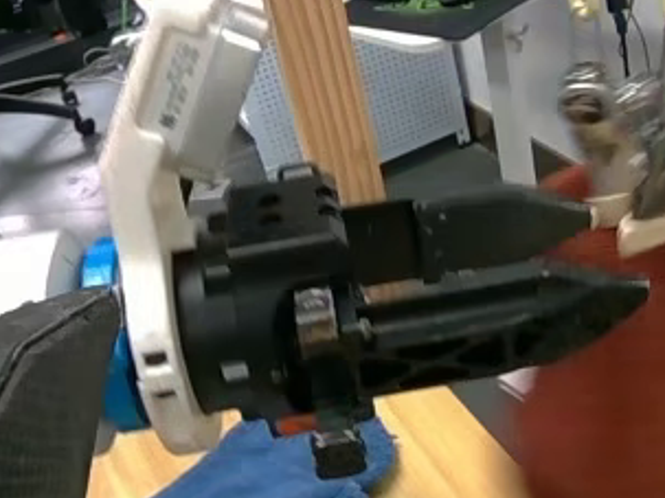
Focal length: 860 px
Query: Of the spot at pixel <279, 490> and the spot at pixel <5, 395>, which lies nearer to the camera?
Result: spot at pixel <5, 395>
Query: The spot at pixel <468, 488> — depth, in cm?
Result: 40
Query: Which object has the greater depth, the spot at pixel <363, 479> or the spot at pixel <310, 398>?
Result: spot at pixel <363, 479>
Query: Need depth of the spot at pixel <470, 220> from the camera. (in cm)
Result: 25
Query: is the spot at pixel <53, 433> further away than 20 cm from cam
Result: no
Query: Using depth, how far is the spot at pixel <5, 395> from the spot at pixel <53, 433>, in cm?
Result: 1
